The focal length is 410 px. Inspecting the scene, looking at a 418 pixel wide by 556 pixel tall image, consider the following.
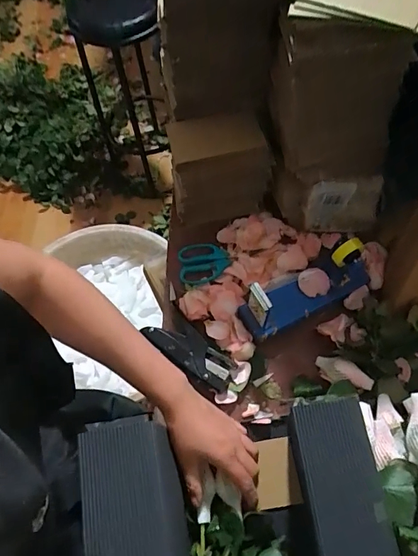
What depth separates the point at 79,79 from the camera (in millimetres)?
1772

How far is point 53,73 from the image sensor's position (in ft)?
5.651

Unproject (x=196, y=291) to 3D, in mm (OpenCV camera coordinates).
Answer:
(-19, 21, 643)

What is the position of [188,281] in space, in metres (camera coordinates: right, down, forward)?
(-0.033, 0.005, 0.679)

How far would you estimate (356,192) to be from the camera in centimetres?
66.1

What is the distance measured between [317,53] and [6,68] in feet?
5.760

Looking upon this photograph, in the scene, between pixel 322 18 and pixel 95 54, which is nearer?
pixel 322 18

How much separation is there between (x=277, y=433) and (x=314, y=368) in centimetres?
11.5

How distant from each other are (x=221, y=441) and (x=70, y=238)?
95.3 centimetres

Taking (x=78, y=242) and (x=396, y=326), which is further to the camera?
(x=78, y=242)

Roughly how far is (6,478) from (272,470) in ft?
1.294

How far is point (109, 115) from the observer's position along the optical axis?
160.2cm

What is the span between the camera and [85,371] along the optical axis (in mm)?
1183

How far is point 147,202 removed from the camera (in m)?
1.653

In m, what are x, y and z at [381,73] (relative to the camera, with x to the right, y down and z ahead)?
(0.208, -0.248, 0.500)

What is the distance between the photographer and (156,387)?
0.489 metres

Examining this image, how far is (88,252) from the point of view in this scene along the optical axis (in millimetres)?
1306

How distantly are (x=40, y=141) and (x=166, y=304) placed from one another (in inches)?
53.99

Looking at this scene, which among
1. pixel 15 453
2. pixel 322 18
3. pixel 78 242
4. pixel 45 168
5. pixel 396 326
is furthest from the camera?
pixel 45 168

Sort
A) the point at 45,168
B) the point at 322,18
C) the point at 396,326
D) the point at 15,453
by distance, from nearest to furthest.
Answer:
1. the point at 15,453
2. the point at 322,18
3. the point at 396,326
4. the point at 45,168

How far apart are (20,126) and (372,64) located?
1625 mm

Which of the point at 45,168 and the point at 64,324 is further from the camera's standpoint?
the point at 45,168

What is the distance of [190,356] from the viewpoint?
617 millimetres
